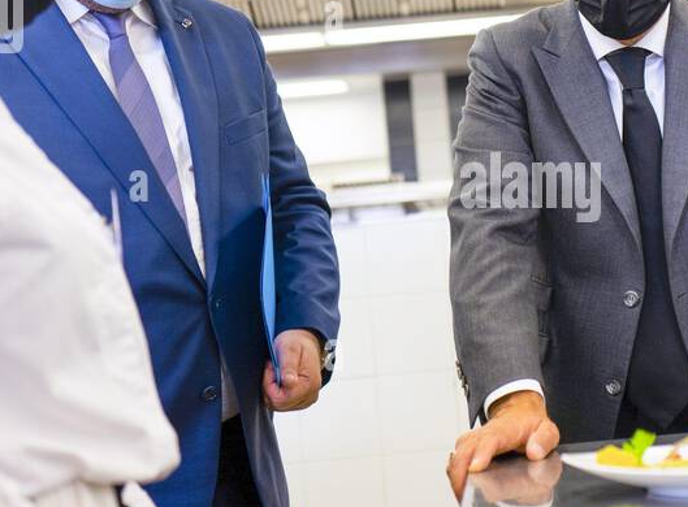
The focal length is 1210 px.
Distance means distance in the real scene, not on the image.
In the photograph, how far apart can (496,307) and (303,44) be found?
6152 millimetres

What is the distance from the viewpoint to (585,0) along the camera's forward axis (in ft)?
5.81

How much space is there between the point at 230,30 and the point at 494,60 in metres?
0.39

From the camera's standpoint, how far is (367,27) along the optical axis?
7.21m

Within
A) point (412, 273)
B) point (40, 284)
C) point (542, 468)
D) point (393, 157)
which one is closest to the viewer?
point (40, 284)

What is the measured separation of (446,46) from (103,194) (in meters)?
6.89

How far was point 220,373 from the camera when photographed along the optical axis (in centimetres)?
159

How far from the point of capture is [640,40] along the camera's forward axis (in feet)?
5.94

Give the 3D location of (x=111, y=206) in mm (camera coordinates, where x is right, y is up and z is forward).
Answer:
(-271, 56, 1496)

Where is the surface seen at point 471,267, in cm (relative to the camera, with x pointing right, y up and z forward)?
(18, -2, 168)

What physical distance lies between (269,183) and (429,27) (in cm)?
550

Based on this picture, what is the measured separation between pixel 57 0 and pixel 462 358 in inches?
27.0

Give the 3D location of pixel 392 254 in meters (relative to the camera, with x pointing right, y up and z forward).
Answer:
(0.14, 0.00, 3.60)

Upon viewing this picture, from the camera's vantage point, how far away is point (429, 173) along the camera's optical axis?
934cm

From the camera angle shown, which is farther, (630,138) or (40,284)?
(630,138)

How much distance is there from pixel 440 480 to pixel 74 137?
7.33 feet

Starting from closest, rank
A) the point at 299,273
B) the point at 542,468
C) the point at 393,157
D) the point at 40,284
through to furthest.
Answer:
the point at 40,284
the point at 542,468
the point at 299,273
the point at 393,157

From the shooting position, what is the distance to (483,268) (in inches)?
65.5

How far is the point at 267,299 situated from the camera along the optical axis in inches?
65.4

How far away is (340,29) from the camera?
718cm

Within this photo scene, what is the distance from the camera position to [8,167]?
0.84 m

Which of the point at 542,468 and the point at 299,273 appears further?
the point at 299,273

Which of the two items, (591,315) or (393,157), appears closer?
(591,315)
